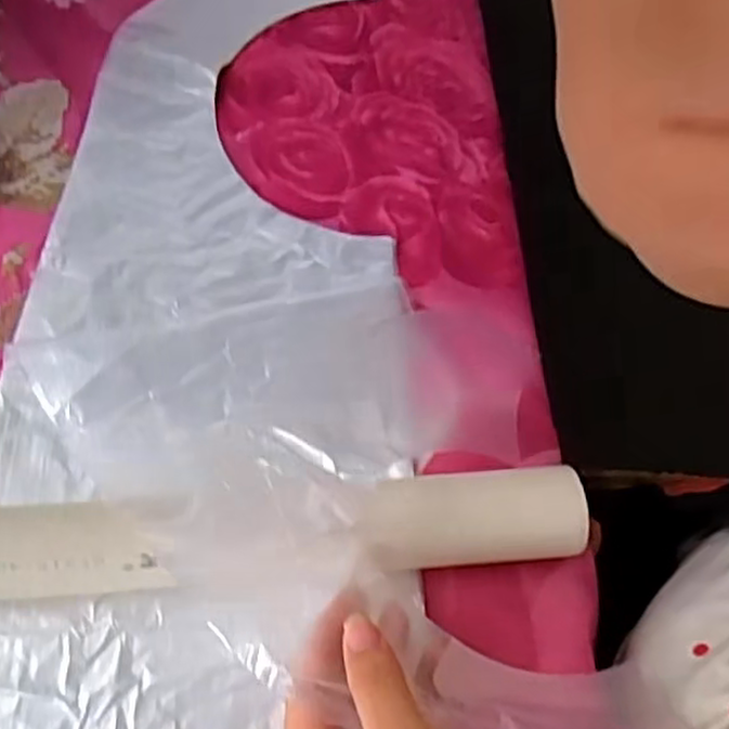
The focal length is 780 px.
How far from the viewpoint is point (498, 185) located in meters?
0.47

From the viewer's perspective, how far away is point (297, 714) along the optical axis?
0.27 m

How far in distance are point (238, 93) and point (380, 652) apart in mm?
345

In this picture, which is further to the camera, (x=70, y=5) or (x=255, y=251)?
(x=70, y=5)

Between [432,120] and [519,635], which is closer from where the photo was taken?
[519,635]

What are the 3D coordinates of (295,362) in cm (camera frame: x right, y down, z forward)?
(-3.5, 0.0, 38.7)

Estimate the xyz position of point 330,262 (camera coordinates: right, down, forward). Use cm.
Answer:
(-1.9, -5.3, 42.1)

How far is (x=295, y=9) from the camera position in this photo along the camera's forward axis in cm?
52.0

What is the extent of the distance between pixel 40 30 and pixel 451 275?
298 millimetres

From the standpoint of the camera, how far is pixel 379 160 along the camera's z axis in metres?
0.46

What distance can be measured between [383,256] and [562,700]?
0.23 metres

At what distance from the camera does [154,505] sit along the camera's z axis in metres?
0.32

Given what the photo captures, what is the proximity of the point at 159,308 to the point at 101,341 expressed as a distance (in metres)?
0.04

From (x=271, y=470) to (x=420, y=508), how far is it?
0.07 metres

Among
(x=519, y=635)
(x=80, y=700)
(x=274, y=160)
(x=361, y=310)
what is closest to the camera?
(x=80, y=700)

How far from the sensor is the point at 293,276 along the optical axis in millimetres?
417

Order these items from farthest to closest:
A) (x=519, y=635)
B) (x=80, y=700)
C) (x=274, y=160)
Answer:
(x=274, y=160)
(x=519, y=635)
(x=80, y=700)

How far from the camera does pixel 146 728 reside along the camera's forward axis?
0.995 ft

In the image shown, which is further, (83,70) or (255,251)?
(83,70)

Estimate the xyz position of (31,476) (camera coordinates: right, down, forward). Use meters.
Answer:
(-0.156, 0.052, 0.350)

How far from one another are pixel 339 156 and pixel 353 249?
0.07m

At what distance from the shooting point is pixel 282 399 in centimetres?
37.5

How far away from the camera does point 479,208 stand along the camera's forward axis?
46.1 centimetres
